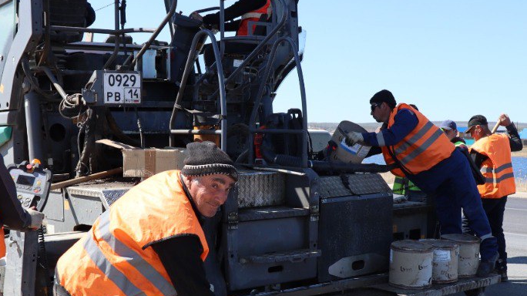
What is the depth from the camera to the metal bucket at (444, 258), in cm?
527.3
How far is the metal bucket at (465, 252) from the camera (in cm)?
553.9
